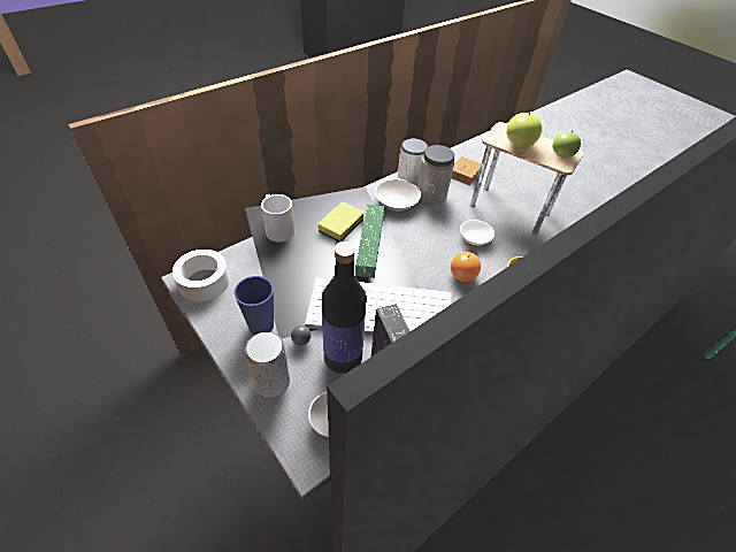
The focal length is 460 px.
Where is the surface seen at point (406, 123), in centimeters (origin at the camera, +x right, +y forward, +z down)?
(14.7, 174.1, -58.2)

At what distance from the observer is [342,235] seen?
109.5 centimetres

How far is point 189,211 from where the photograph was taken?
1.37 metres

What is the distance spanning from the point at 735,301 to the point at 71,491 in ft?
9.04

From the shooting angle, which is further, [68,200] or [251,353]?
[68,200]

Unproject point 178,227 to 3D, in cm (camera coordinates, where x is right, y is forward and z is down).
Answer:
(-57.2, 138.0, -14.8)

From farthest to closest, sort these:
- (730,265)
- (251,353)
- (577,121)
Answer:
(730,265) > (577,121) > (251,353)

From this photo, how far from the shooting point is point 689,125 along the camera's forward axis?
1.57 m

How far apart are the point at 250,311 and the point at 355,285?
23.7 cm

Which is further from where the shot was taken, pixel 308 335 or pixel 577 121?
pixel 577 121

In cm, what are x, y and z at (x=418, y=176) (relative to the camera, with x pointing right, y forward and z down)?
(13.6, 124.0, -27.1)

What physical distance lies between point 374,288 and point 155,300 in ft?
2.88

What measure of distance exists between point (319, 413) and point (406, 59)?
1235mm

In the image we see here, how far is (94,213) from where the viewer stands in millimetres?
2269

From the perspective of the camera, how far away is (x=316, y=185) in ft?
5.39

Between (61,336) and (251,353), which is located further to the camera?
(61,336)

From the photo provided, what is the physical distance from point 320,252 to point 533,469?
1.08 m

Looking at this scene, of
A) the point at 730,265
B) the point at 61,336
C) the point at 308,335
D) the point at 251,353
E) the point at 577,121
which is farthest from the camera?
the point at 730,265

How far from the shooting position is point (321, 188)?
65.60 inches

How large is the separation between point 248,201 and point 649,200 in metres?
1.27

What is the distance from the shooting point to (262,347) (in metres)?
0.76

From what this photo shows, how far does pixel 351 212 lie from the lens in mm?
1142

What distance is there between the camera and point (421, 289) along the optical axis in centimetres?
100.4
